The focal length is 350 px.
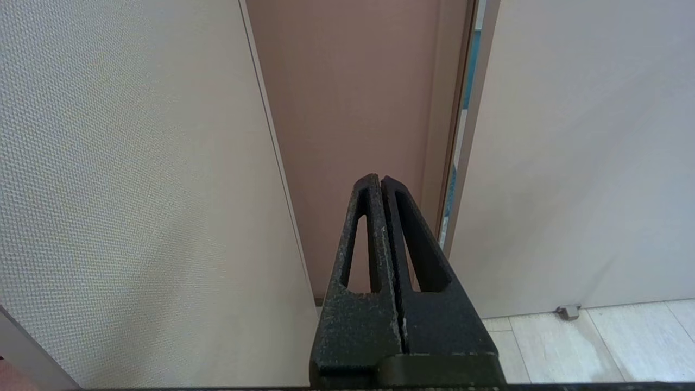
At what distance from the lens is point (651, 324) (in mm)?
804

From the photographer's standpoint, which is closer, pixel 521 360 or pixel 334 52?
pixel 334 52

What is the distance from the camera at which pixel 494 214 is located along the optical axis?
0.620 metres

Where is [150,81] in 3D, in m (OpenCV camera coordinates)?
(-0.119, -0.072, 0.210)

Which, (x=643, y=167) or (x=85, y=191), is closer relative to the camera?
(x=85, y=191)

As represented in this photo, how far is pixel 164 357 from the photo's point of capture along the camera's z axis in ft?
0.721

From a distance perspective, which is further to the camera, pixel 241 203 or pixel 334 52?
pixel 334 52

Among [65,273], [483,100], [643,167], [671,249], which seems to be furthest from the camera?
[671,249]

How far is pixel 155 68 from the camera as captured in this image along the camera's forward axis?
21.6cm

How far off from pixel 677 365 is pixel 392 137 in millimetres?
790

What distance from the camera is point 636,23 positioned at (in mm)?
414

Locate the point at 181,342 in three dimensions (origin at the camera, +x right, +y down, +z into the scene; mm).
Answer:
(-114, 97, 238)

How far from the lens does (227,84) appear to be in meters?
0.335

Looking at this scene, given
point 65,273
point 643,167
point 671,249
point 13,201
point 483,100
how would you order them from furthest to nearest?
point 671,249, point 643,167, point 483,100, point 65,273, point 13,201

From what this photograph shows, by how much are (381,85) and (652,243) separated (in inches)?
24.67

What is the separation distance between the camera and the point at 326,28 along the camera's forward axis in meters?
0.485

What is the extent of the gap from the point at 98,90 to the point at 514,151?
1.712ft

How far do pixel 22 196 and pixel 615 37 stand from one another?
0.571 m

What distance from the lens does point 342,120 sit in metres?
0.579

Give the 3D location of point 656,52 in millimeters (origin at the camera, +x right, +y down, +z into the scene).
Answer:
(386, -185, 437)

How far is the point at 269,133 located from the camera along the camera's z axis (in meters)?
0.478

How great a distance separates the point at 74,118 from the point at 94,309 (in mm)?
89

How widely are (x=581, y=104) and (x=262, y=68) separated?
456 mm
